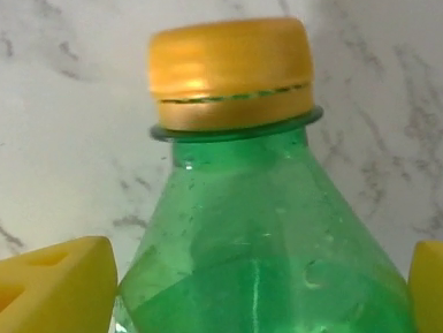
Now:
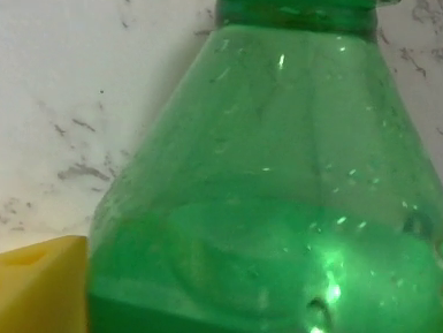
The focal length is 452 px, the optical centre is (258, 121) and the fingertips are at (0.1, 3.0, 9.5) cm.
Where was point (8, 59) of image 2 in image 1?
[98, 121]
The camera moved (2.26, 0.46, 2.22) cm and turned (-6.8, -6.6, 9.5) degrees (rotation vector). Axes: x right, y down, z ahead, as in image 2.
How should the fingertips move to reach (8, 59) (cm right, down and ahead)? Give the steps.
In image 1: (98, 121)
Lens distortion: small
Corrected for the turn = (98, 121) rotated by (6.8, 6.6, -9.5) degrees = (152, 90)
Shift in x = 152 - 8 = 144 px
Pixels from centre = 152 - 258 = -106 px
Depth = (focal length × move right - pixels from centre × move ahead) / shift = (452 × 2.26 - (-106) × 2.22) / 144 = (1021.52 - (-235.32)) / 144 = 1256.84 / 144 = 8.7 cm
Right of the camera = (x - centre x) × depth / focal length = (8 - 258) × 8.7 / 452 = -4.8 cm
Down from the camera = (y - centre y) × depth / focal length = (59 - 121) × 8.7 / 452 = -1.2 cm
From the fingertips = (right, down, depth) - fingertips = (-4.8, -1.2, 8.7) - (0.1, 3.0, 9.5) = (-4.9, -4.2, -0.8) cm
Between the fingers? no
